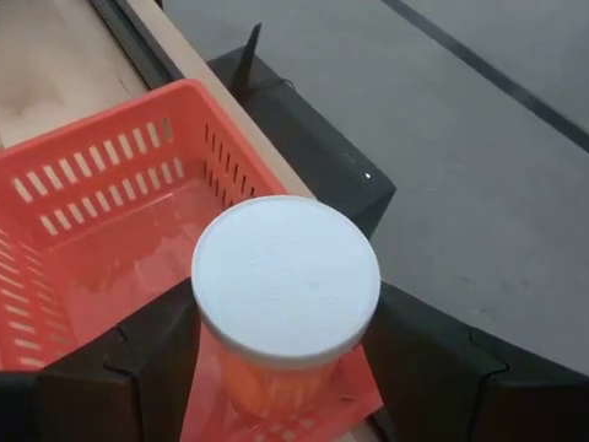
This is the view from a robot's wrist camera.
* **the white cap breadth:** 0.042 meters
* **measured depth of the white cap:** 0.090 meters
